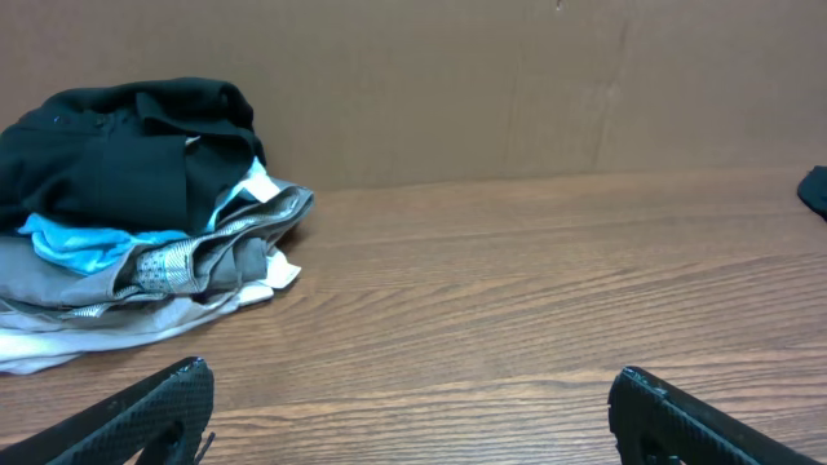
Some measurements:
### Teleop check — nudging the hand 9.3 centimetres forward, would it still be short of the black garment seen at <101, 167>?
Options: Yes | No
Yes

### Which way is the black garment seen at <101, 167> from the fingertips, left or right, and how far?
Options: right by 23 centimetres | left by 23 centimetres
left by 23 centimetres

